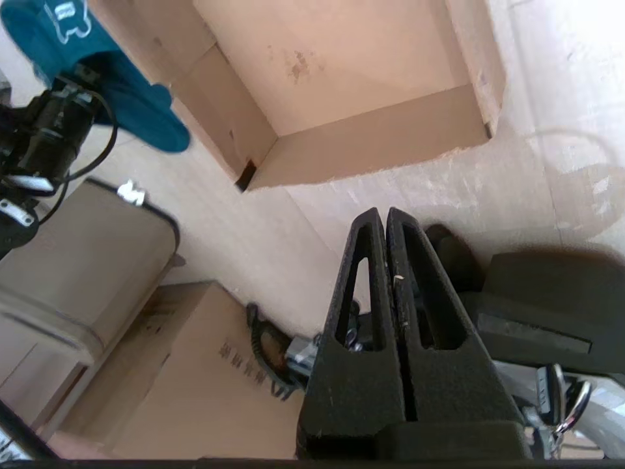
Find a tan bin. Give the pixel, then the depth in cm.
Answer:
(68, 280), 84.9 cm

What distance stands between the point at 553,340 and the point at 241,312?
88.4 cm

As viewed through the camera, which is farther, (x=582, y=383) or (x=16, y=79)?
(x=16, y=79)

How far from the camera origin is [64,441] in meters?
0.936

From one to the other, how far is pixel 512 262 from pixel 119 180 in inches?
32.37

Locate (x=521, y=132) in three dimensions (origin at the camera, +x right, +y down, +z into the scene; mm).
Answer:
(251, -123, 481)

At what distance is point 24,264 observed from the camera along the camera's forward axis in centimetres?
84.5

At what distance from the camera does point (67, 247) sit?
34.81 inches

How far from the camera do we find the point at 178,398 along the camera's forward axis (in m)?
0.988

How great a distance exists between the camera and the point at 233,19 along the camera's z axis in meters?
0.542

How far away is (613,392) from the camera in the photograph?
0.396 m

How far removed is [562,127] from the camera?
454 mm

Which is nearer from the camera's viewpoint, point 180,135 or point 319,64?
point 319,64

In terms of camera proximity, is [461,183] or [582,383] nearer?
[582,383]

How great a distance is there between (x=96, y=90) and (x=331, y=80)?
337 millimetres

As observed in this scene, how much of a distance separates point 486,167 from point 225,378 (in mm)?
851

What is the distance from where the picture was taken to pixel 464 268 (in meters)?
0.639

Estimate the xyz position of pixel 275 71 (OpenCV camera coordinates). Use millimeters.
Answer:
(-49, -220, 571)
